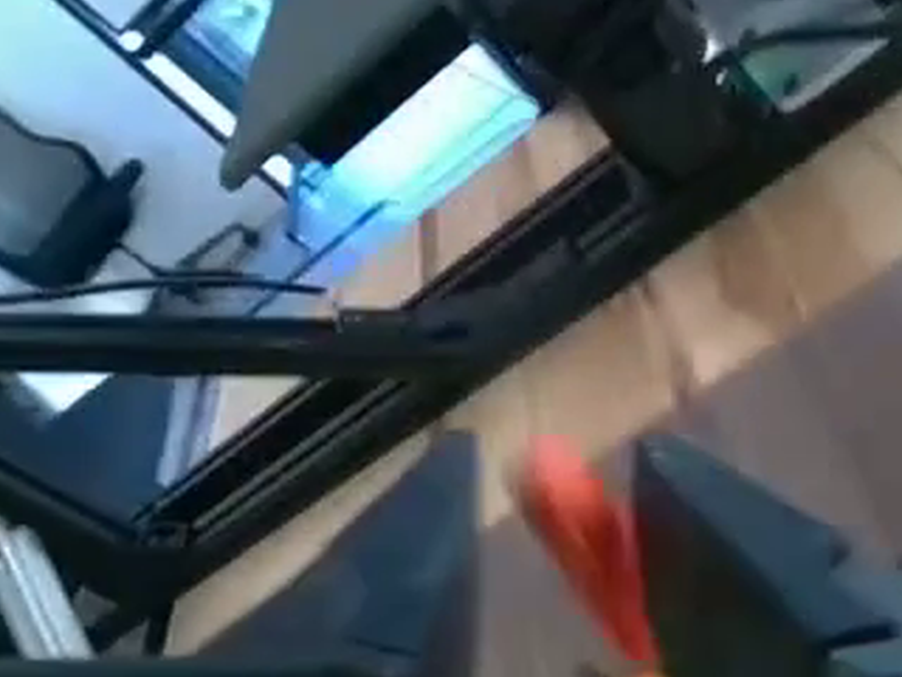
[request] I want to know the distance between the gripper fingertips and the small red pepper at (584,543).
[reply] 15 mm
